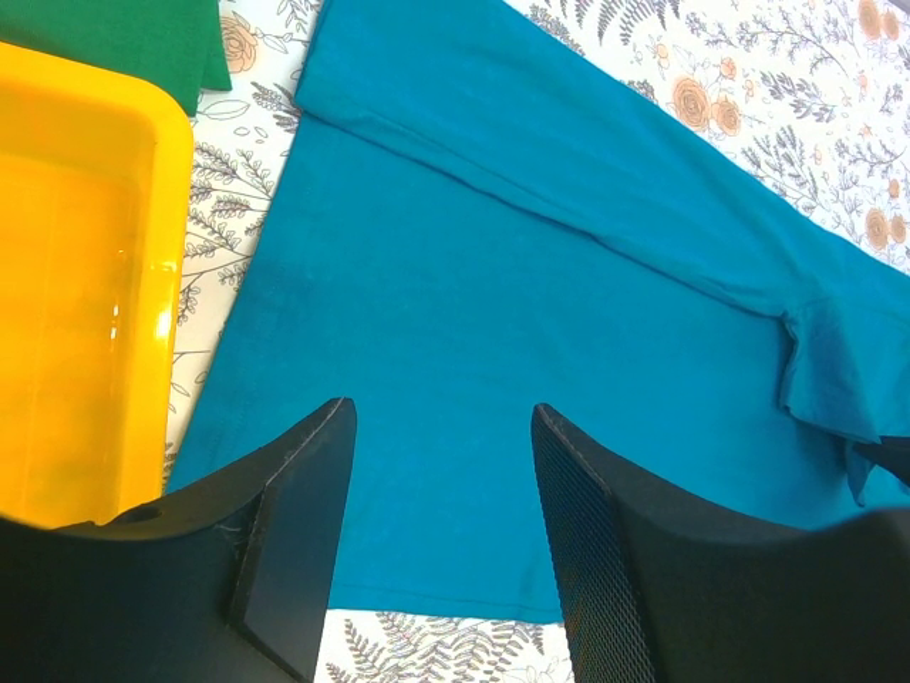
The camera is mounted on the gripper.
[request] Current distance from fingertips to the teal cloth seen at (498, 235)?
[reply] 187 mm
